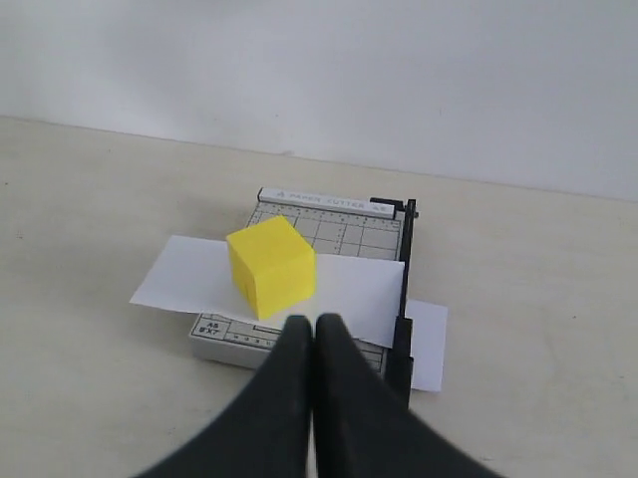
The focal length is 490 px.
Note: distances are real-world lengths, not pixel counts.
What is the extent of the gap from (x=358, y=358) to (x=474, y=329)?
17.43 inches

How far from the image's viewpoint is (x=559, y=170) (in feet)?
2.15

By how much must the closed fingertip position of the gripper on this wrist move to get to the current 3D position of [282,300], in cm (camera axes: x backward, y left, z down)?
(-34.2, 3.0, 4.9)

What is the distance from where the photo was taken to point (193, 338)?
449 millimetres

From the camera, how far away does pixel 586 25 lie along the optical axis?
539 millimetres

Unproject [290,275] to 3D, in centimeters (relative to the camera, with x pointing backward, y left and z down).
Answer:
(-44.8, 2.1, 5.8)

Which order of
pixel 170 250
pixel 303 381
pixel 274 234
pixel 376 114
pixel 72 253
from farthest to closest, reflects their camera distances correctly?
pixel 376 114, pixel 72 253, pixel 170 250, pixel 274 234, pixel 303 381

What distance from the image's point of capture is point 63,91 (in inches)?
30.49

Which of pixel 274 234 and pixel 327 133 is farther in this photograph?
pixel 327 133

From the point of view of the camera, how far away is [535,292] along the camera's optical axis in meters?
0.54

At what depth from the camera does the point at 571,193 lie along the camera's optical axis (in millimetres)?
672

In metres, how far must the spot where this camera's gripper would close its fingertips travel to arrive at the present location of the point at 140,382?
0.39

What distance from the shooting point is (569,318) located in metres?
0.51

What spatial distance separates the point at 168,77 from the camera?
2.331 feet

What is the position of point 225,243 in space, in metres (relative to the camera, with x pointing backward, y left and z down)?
(-0.542, 0.097, 0.035)

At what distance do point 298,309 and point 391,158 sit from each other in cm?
31.5

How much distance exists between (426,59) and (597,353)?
37.2 centimetres

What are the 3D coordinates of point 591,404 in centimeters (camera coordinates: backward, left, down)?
(-44.0, -24.5, 17.1)

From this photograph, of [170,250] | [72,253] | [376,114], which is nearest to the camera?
[170,250]

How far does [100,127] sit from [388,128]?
46.7cm

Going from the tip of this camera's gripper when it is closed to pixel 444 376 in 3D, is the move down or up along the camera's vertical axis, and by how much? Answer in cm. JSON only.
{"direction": "down", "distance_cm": 11.9}

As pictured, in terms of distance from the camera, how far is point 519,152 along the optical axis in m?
0.65

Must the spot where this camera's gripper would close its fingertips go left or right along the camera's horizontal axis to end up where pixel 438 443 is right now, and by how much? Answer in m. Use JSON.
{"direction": "right", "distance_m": 0.017}

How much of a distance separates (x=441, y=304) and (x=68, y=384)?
370mm

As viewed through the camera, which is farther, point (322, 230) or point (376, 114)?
point (376, 114)

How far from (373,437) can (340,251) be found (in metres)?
0.47

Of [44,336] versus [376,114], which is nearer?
[44,336]
